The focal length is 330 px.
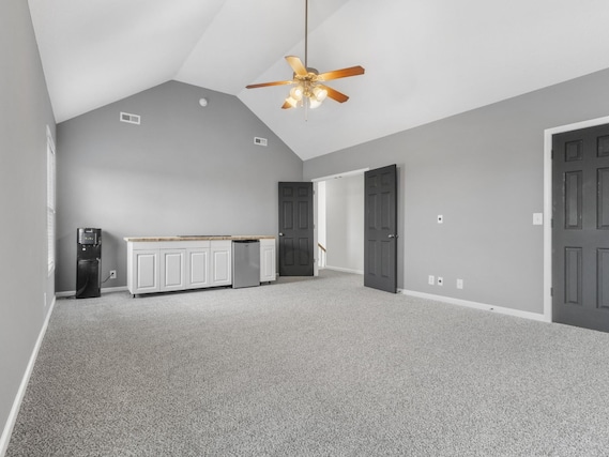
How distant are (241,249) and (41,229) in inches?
125

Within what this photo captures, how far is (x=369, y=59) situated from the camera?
14.9 ft

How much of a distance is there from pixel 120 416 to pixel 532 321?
4.22 m

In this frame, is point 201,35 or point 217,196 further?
point 217,196

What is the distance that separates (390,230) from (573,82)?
2.89 metres

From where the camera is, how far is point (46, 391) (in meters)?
2.07

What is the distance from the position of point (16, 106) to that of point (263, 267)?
459 centimetres

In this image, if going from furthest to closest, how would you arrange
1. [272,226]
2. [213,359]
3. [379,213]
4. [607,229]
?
[272,226], [379,213], [607,229], [213,359]

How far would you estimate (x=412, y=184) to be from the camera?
5401 mm

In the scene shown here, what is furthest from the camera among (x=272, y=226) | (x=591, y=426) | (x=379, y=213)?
(x=272, y=226)

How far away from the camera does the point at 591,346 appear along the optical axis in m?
3.11

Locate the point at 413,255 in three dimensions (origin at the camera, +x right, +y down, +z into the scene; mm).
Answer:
(1733, 427, 5378)

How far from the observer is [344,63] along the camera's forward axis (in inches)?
189

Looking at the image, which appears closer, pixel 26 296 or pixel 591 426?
pixel 591 426

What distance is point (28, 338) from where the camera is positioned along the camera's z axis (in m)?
2.33

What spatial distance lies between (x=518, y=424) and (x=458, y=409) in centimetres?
29

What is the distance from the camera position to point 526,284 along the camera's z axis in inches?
162

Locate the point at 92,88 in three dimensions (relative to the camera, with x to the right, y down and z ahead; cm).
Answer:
(-282, -186, 429)

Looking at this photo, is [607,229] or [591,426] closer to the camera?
[591,426]

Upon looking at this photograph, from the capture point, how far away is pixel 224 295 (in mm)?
5236

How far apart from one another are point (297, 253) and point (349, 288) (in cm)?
172

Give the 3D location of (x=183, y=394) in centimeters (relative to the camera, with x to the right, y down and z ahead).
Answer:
(-76, 104, 206)

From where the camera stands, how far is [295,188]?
732cm
